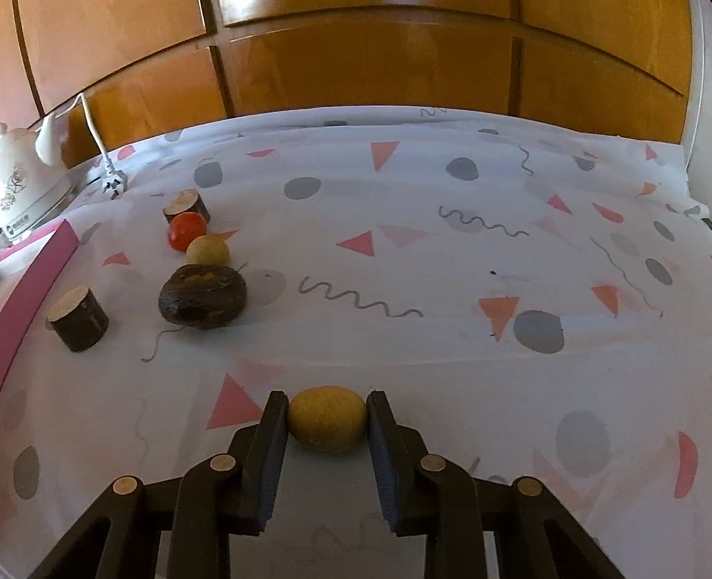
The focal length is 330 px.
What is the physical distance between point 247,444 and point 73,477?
0.342ft

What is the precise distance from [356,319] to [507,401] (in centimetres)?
8.2

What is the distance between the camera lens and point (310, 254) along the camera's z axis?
20.1 centimetres

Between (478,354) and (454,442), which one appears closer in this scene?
(454,442)

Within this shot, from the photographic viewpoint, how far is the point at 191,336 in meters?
0.15

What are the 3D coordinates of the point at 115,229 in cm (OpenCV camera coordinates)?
(-21.8, -6.0, 23.7)

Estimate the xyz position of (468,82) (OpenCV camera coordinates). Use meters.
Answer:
(0.152, -0.272, 0.351)

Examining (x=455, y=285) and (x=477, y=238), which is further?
(x=477, y=238)

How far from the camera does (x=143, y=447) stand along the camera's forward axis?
0.350 ft

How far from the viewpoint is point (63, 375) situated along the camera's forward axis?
0.13 meters

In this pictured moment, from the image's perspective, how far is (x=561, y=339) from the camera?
144mm

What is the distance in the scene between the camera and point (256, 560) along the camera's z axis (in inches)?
3.08

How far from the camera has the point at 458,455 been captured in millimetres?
108

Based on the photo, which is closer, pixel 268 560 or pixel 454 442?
pixel 268 560

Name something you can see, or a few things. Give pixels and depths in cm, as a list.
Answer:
- counter (441, 273): 18.4 cm
- yellow fruit (328, 420): 10.3 cm

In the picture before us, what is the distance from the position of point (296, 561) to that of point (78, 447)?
11.6 centimetres

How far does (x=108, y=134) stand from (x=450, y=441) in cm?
60.1

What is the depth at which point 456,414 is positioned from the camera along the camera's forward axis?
121 millimetres
